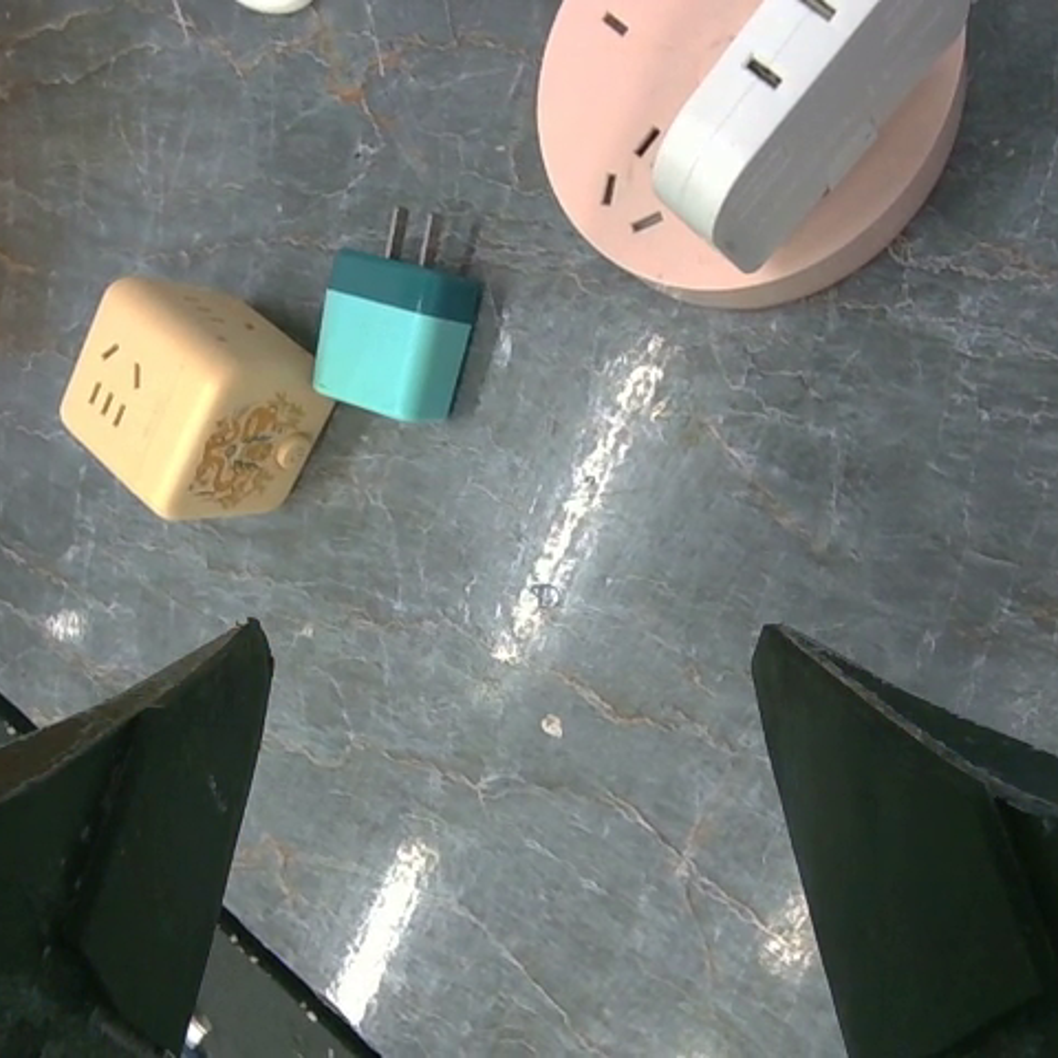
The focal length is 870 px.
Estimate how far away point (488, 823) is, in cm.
28.4
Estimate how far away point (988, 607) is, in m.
0.214
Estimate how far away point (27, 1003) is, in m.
0.080
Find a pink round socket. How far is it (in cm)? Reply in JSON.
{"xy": [627, 60], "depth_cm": 21.3}
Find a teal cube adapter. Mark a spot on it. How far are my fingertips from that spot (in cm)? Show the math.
Where the fingertips would meet: pixel (511, 652), depth ~ 14.9 cm
Teal cube adapter: pixel (397, 318), depth ~ 25.1 cm
Forward = object depth - fingertip depth = 25.1 - 14.9 = 10.2 cm
Right of the fingertips ~ -3.4 cm
Down from the fingertips ~ -8.3 cm
Distance = sqrt(forward**2 + right**2 + down**2) = sqrt(10.2**2 + (-3.4)**2 + (-8.3)**2) = 13.6 cm
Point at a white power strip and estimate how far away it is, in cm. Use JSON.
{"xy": [794, 104], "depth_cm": 14.3}
